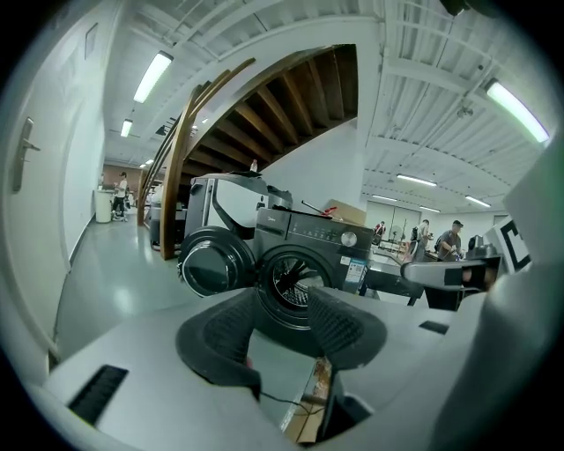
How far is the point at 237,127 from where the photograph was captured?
1506mm

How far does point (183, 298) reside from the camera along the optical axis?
1022 millimetres

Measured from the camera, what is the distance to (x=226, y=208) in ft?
3.41

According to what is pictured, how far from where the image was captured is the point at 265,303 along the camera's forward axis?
816 mm

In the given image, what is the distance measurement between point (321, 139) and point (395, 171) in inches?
115.34

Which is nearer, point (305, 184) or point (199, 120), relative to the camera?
point (199, 120)

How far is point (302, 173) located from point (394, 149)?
2218 mm

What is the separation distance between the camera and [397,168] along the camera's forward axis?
3.02m

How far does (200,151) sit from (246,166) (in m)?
0.82

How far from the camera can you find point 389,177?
138.40 inches

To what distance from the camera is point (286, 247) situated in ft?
2.35

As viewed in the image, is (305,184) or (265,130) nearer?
(265,130)

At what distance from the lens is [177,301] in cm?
96.8

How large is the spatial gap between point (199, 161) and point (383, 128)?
327.1cm

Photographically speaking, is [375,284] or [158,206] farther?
[158,206]

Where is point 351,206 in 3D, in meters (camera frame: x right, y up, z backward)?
(1.039, 0.253, -1.881)

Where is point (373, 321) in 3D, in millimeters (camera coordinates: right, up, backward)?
(42, -46, -47)
